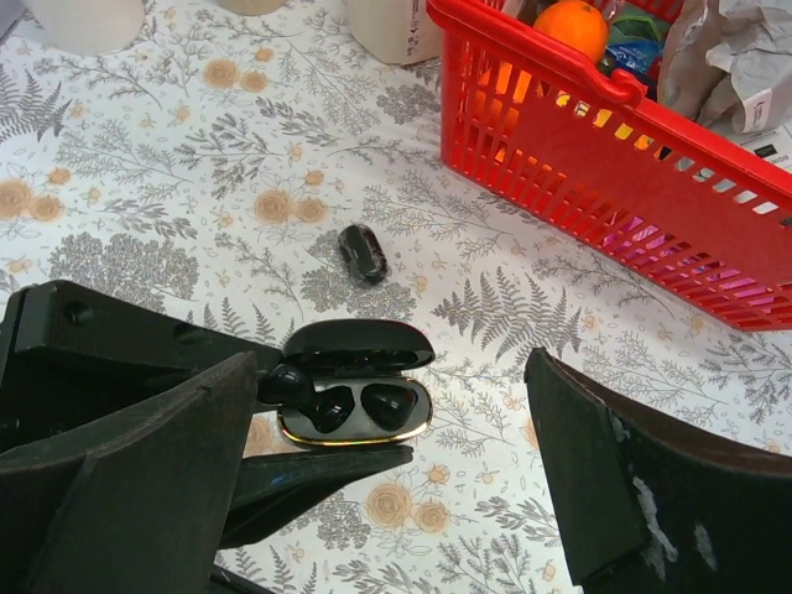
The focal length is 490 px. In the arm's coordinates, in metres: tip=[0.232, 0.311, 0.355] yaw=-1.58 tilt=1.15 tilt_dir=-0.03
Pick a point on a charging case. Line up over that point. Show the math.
Charging case: pixel (359, 350)
Going straight down, the gripper lands at: (390, 374)
Gap right in the picture ≈ -0.010 m
Gap up in the picture ≈ 0.006 m
Picture right, in the arm's axes = (cos(yaw), sin(yaw)) = (cos(-1.58), sin(-1.58)) = (-0.009, -1.000)
Picture up, in the arm's axes = (-sin(yaw), cos(yaw)) = (1.000, -0.009)
Move = gap right × picture right + gap up × picture up = -0.010 × (-0.009, -1.000) + 0.006 × (1.000, -0.009) = (0.006, 0.010) m
Target = tip + move = (0.232, 0.311) + (0.006, 0.010) = (0.238, 0.321) m
Length of the move = √(0.006² + 0.010²) = 0.012 m
Lined up before the move (within 0.02 m)? 0.012 < 0.02, so yes
